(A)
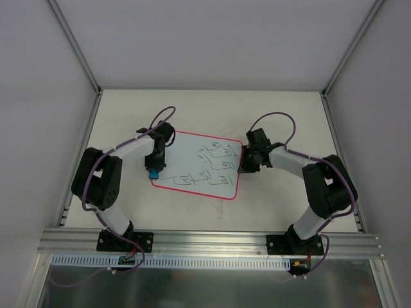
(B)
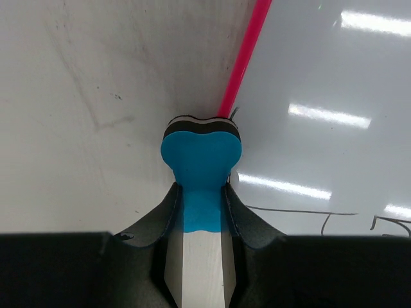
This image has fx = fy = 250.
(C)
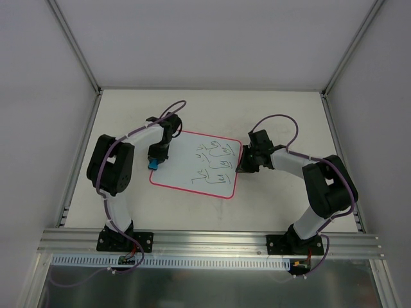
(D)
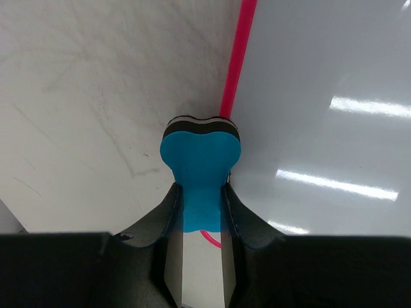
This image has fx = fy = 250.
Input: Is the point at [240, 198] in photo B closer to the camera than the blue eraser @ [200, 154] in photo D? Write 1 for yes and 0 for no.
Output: 0
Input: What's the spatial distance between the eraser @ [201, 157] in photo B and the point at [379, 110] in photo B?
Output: about 8.8 cm
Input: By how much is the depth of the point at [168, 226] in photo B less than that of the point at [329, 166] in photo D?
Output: 4.7 cm
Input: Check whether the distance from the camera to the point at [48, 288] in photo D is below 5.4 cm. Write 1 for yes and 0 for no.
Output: 1
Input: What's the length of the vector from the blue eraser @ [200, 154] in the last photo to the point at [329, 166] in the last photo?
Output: about 6.9 cm
